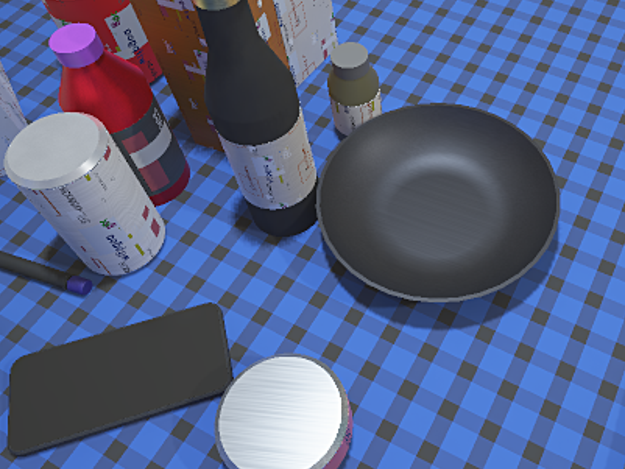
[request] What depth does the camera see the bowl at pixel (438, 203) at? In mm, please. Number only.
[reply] 531
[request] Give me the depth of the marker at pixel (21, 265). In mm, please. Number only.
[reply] 551
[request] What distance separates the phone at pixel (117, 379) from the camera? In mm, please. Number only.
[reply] 490
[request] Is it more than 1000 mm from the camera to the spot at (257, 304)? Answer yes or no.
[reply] no
